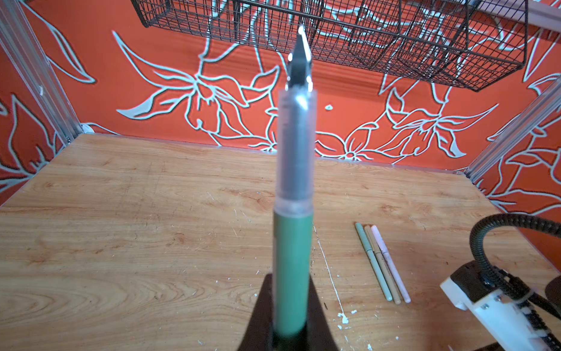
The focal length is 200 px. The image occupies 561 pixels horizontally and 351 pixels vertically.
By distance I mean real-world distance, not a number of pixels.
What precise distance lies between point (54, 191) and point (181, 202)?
0.721ft

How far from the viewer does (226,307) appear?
11.88 inches

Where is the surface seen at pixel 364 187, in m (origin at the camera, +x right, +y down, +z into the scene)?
(0.223, 0.029, 0.533)

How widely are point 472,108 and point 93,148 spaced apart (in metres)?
0.97

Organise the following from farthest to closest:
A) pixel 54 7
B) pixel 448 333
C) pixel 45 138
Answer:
pixel 45 138 > pixel 54 7 > pixel 448 333

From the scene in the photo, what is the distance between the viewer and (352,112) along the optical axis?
20.87 inches

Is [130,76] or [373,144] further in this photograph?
[373,144]

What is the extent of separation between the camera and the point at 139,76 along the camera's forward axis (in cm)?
43.9

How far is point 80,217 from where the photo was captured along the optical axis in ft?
1.16

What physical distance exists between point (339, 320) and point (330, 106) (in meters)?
0.43

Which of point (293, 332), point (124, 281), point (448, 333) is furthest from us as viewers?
point (448, 333)

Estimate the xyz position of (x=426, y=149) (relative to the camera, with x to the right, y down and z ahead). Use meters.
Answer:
(0.464, -0.078, 0.631)

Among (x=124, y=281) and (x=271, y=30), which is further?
(x=271, y=30)

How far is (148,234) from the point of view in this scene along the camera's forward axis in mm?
353

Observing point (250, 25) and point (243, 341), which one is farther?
point (250, 25)

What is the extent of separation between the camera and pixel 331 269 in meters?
0.37

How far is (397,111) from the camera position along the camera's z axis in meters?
0.54

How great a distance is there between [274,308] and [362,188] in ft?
1.68

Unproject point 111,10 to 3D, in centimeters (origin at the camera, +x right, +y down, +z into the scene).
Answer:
(-31.0, -28.2, 36.3)

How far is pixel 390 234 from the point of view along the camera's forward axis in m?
0.44

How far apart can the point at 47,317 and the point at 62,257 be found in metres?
0.08

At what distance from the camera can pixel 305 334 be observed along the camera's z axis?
0.226ft

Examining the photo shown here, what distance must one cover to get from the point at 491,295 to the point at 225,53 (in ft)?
1.78
